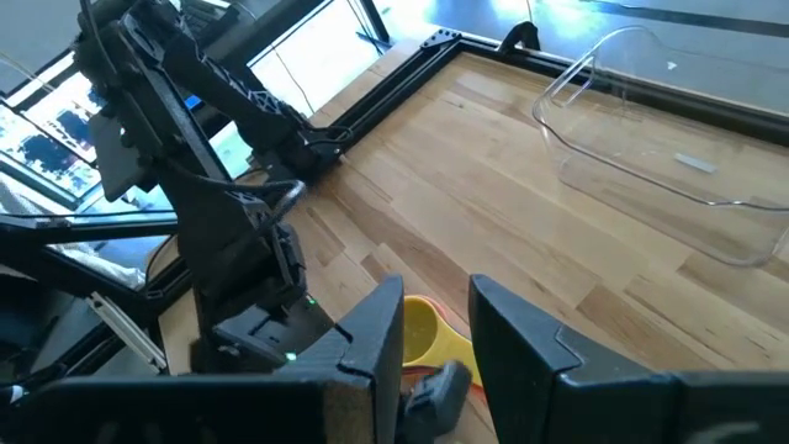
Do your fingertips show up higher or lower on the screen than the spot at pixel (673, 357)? higher
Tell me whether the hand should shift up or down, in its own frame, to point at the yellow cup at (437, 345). down
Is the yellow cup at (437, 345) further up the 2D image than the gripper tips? no
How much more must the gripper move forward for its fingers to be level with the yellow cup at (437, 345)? ~21.4 cm
